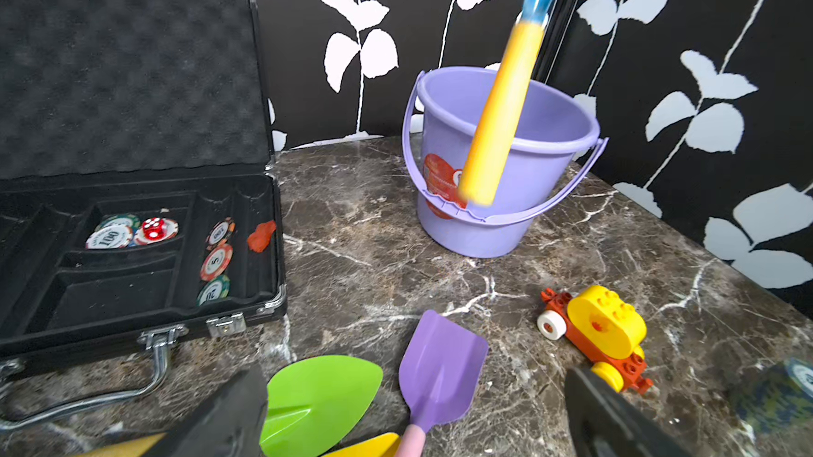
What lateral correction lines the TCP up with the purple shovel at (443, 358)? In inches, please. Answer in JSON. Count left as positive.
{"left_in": -1.2}
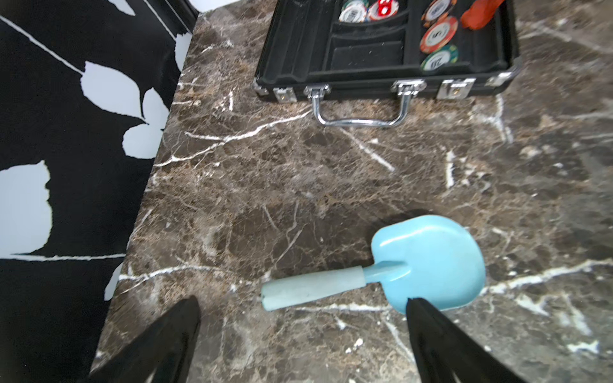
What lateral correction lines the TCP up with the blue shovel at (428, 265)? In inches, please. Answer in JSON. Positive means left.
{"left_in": -4.5}
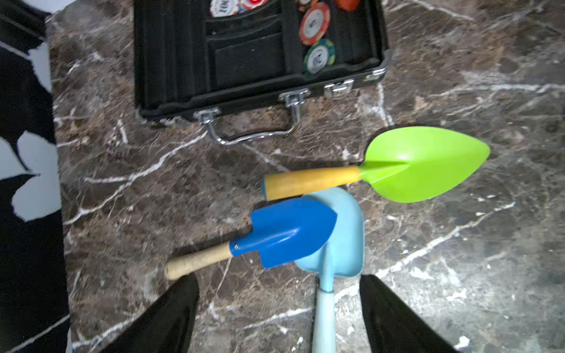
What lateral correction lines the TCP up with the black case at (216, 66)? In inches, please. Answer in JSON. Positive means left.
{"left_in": 3.1}
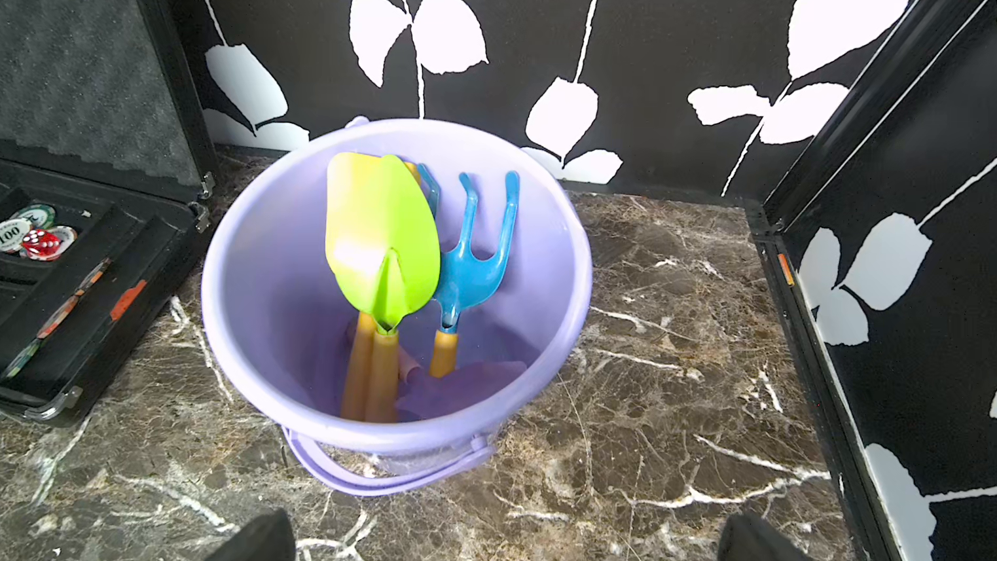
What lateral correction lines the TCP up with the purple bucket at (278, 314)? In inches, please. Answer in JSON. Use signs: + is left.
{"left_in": 5.7}
